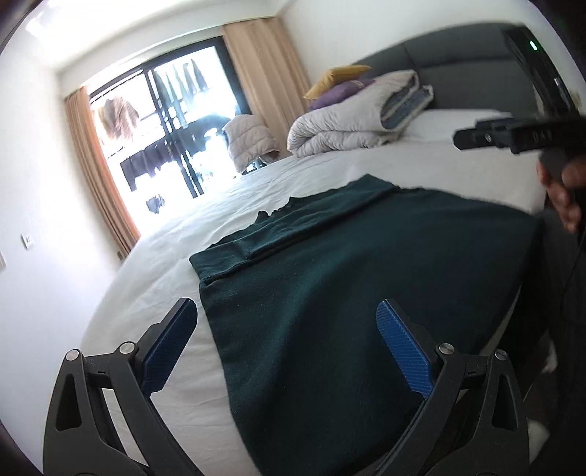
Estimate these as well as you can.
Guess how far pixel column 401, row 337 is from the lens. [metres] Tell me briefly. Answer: From where the picture was taken, pixel column 401, row 337 is about 0.079 metres away.
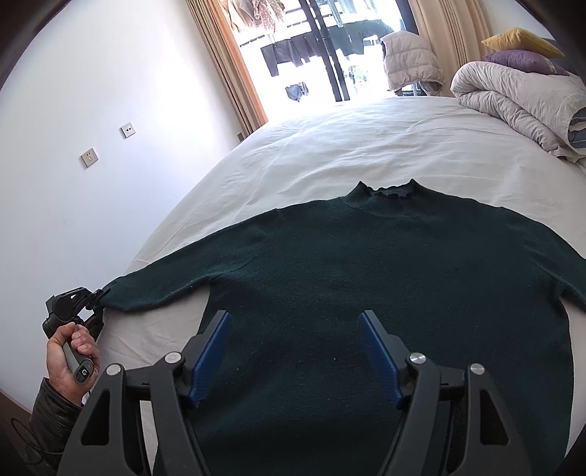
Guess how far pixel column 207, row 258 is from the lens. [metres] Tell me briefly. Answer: From where the picture was taken, pixel column 207, row 258 is about 0.373 metres away.
